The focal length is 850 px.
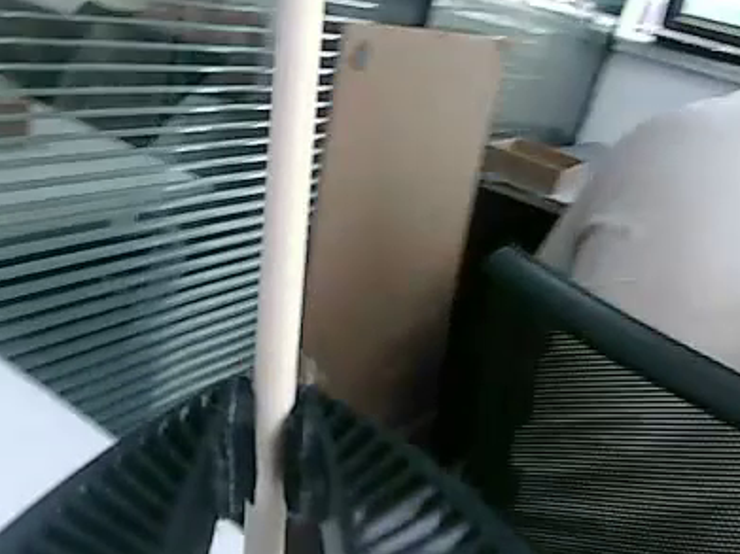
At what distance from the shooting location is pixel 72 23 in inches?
31.49

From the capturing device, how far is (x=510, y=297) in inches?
21.08

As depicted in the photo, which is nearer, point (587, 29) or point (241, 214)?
point (241, 214)

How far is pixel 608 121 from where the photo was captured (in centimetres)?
216.6

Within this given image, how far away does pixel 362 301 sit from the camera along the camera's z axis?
128.8 centimetres

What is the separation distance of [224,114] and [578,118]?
124.7cm

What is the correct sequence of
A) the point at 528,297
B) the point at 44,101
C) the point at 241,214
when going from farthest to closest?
the point at 241,214, the point at 44,101, the point at 528,297

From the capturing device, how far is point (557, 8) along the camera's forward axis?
67.44 inches

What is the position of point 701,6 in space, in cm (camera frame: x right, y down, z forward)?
(78.8, -64.8, 210.2)

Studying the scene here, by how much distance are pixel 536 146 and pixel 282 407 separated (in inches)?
66.07

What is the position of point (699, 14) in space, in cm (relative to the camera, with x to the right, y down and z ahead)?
(78.3, -62.9, 210.1)

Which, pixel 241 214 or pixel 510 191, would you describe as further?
pixel 510 191

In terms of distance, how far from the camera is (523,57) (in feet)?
5.471

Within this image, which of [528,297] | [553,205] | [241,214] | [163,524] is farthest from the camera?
[553,205]

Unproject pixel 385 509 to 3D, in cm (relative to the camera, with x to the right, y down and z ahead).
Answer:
(0.2, 2.8, 10.5)

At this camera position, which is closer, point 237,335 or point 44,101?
point 44,101

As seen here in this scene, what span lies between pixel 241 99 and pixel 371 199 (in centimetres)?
26.3

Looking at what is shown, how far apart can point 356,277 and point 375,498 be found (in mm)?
1148

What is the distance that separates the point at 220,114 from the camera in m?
1.019

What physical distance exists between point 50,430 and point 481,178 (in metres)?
1.241

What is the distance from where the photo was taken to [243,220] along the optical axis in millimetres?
1128

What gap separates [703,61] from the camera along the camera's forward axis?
2.063 metres

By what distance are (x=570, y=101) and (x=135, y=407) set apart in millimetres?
1301
